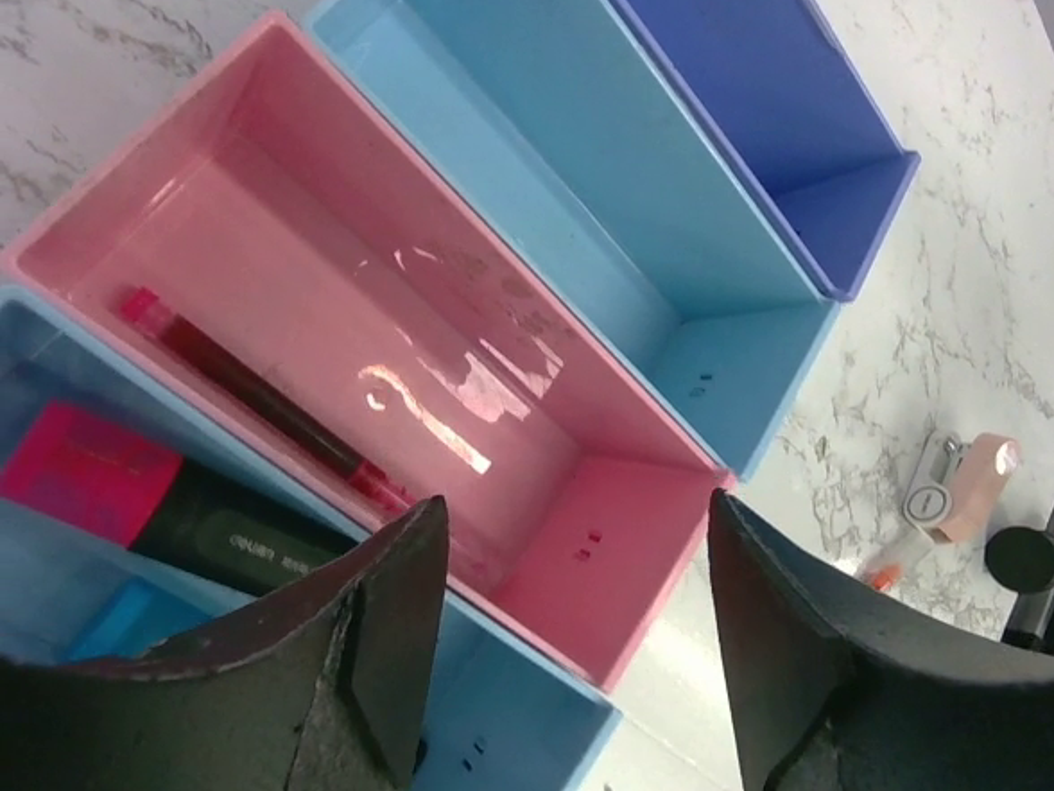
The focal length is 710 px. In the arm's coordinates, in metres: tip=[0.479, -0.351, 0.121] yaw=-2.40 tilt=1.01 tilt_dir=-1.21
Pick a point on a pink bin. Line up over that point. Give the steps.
Pink bin: pixel (280, 216)
Where the gripper would land: (425, 486)
Offset right in the picture ≈ -0.047 m
Offset up in the picture ≈ 0.082 m
Picture right, in the arm's axes = (cos(yaw), sin(yaw)) = (cos(-2.40), sin(-2.40)) = (-0.737, -0.675)
Picture up, in the arm's axes = (-sin(yaw), cos(yaw)) = (0.675, -0.737)
Move = offset right × picture right + offset up × picture up = -0.047 × (-0.737, -0.675) + 0.082 × (0.675, -0.737) = (0.090, -0.029) m
Goal = tip + move = (0.479, -0.351) + (0.090, -0.029) = (0.569, -0.380) m
Distance to move = √(0.090² + (-0.029)²) = 0.095 m
Lined up to begin with (within 0.02 m)? 0.095 ≥ 0.02, so no
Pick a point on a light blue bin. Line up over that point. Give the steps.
Light blue bin: pixel (531, 97)
Where the gripper would land: (425, 486)
Offset right in the picture ≈ 0.028 m
Offset up in the picture ≈ 0.130 m
Picture right, in the arm's axes = (cos(yaw), sin(yaw)) = (cos(-2.40), sin(-2.40)) = (-0.737, -0.675)
Picture up, in the arm's axes = (-sin(yaw), cos(yaw)) = (0.675, -0.737)
Move = offset right × picture right + offset up × picture up = 0.028 × (-0.737, -0.675) + 0.130 × (0.675, -0.737) = (0.067, -0.115) m
Goal = tip + move = (0.479, -0.351) + (0.067, -0.115) = (0.546, -0.466) m
Distance to move = √(0.067² + (-0.115)²) = 0.133 m
Lined up to begin with (within 0.02 m)? 0.133 ≥ 0.02, so no
